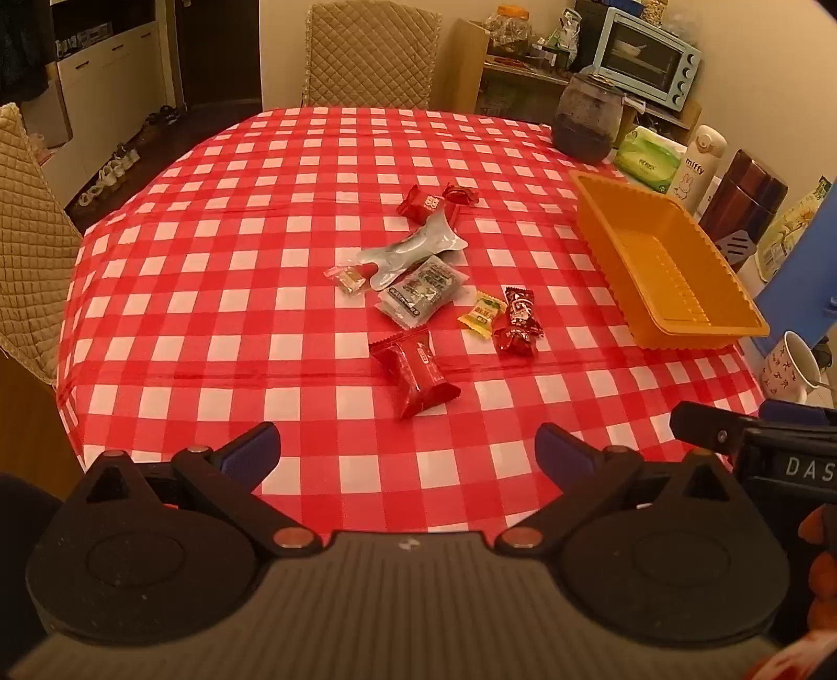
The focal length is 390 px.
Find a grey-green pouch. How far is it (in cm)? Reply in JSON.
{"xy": [421, 291], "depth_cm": 34.1}
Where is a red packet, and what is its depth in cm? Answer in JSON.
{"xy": [416, 373], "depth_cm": 28.2}
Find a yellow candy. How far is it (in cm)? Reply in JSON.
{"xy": [479, 314], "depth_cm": 34.4}
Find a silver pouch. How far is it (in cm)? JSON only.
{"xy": [414, 251], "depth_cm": 37.3}
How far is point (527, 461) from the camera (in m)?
0.271
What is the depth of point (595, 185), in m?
0.455
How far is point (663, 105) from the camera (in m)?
1.063
